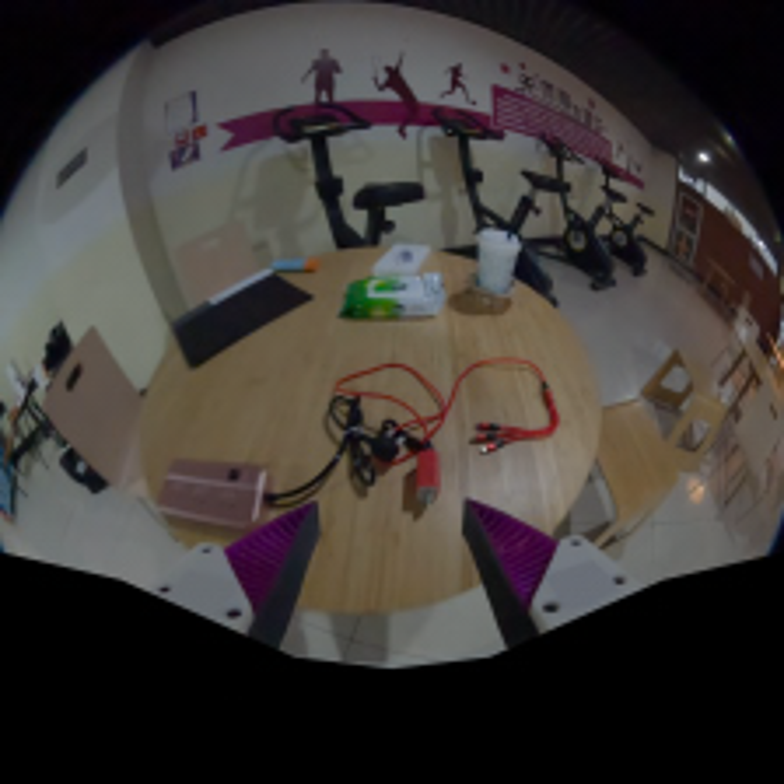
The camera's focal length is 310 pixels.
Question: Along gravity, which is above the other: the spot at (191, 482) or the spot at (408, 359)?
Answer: the spot at (191, 482)

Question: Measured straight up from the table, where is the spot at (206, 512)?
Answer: 0.032 meters

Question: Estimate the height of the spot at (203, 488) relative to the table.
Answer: 0.032 meters

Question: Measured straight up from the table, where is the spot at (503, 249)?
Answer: 0.137 meters

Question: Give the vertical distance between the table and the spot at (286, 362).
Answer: 0.000 meters

